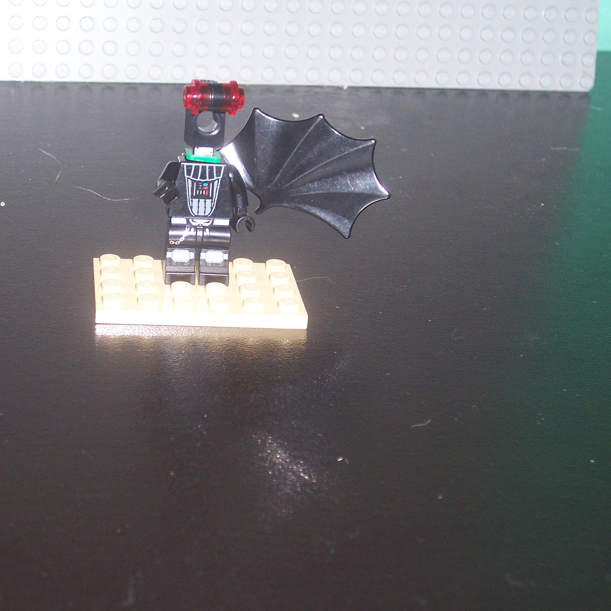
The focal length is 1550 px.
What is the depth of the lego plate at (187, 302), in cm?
36.3
